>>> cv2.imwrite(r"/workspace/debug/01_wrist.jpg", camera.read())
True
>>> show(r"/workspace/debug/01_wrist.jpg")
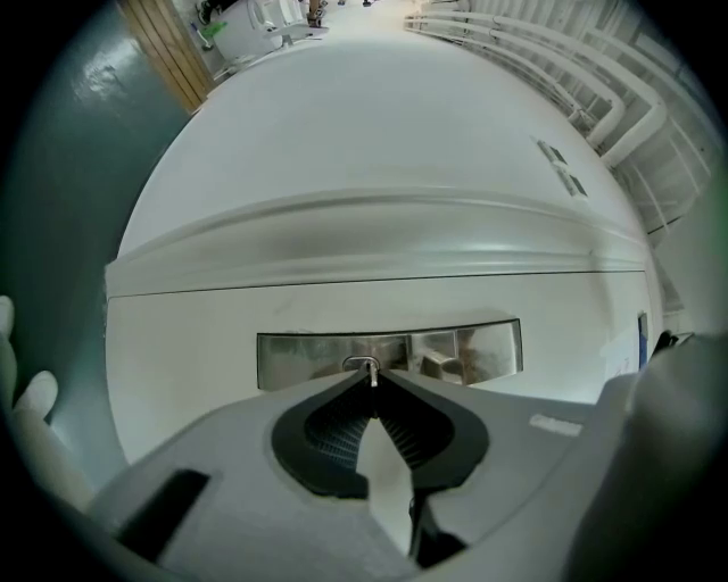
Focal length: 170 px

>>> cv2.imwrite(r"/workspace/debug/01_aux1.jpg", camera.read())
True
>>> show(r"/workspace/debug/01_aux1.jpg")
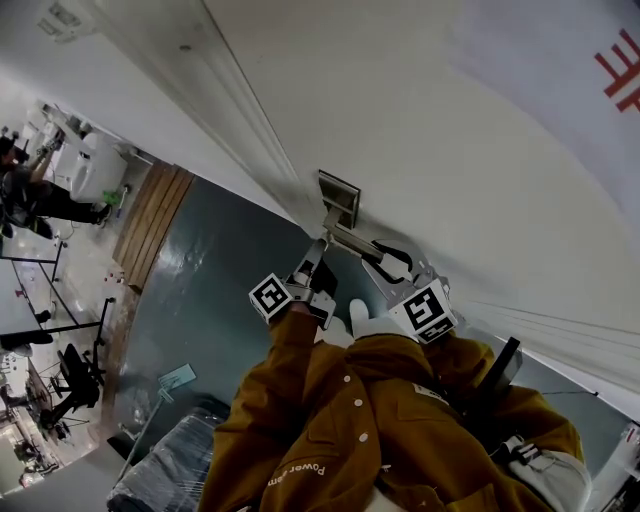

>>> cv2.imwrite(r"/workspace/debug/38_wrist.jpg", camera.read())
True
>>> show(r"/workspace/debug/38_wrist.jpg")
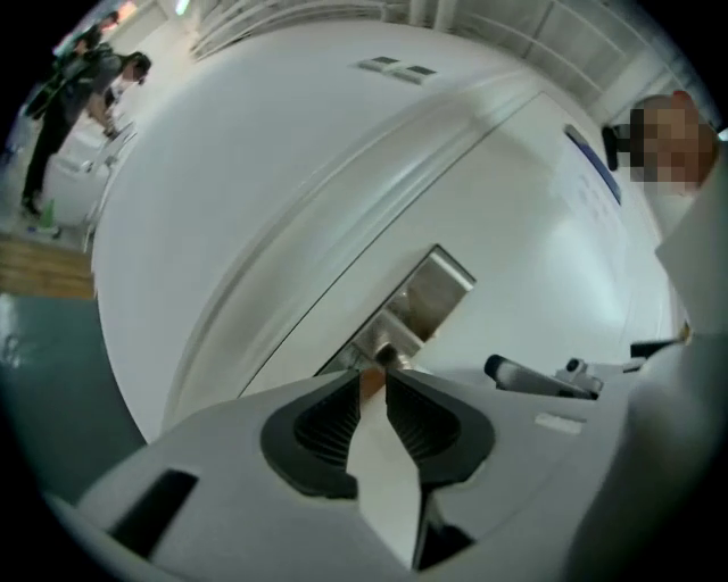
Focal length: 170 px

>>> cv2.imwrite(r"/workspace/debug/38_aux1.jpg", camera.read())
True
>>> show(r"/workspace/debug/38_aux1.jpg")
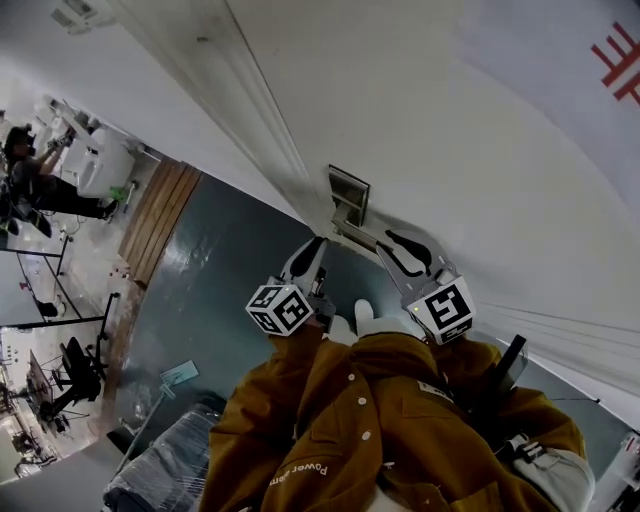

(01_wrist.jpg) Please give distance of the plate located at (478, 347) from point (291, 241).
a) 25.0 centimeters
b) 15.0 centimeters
a
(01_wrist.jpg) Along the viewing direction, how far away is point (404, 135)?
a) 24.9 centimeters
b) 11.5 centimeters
a
